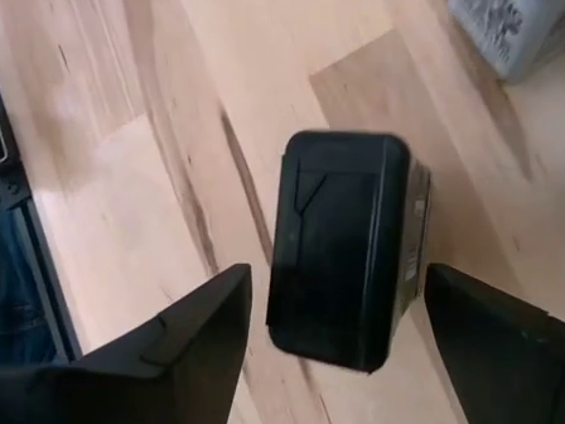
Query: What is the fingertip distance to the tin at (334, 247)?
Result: 0.021 m
